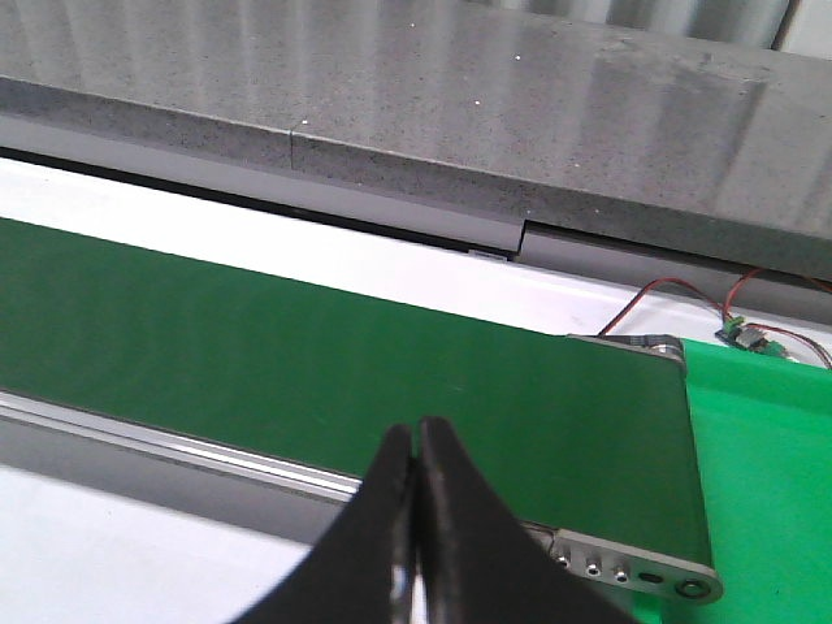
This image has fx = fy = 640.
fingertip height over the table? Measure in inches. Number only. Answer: 9.9
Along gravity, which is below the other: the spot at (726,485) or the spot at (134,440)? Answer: spot at (726,485)
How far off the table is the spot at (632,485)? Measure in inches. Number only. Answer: 2.8
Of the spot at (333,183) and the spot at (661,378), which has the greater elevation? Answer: spot at (661,378)
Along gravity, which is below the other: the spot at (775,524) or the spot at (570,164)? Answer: spot at (775,524)
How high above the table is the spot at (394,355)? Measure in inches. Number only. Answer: 2.7
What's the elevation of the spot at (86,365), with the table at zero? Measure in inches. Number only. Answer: 2.8
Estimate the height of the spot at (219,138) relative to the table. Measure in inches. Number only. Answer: 3.0
